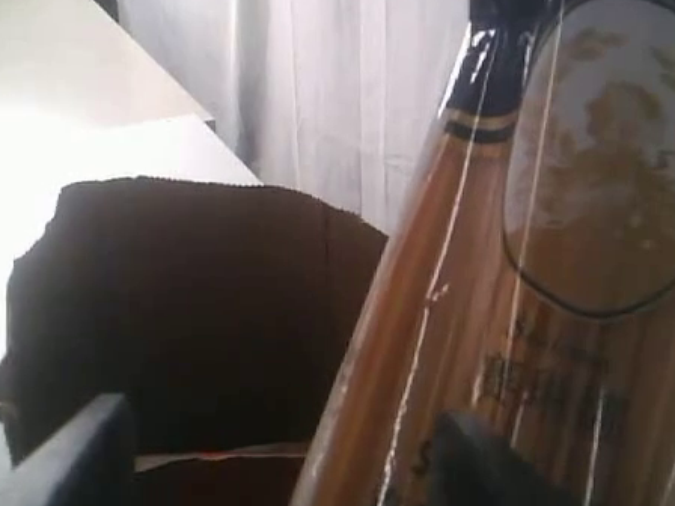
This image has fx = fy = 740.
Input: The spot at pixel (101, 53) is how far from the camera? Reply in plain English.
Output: The depth of the spot at pixel (101, 53) is 156 centimetres.
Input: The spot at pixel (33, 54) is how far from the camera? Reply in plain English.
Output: The depth of the spot at pixel (33, 54) is 157 centimetres.
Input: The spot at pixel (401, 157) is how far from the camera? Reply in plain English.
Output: The depth of the spot at pixel (401, 157) is 81 centimetres.
